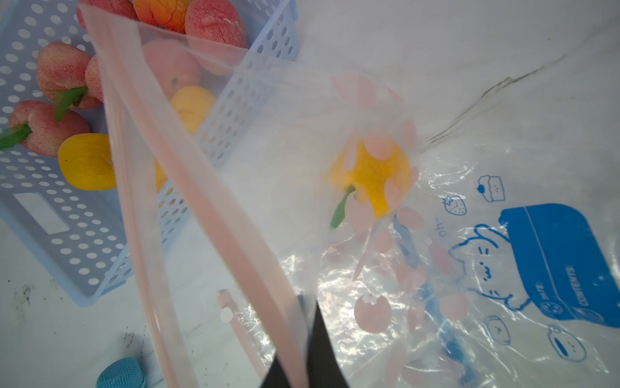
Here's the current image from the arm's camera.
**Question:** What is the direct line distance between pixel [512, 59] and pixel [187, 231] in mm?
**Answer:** 401mm.

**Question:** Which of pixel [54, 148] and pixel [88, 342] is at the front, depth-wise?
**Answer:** Pixel [54, 148].

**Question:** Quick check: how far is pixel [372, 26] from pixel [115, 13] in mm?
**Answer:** 279mm.

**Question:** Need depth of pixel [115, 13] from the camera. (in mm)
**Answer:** 233mm.

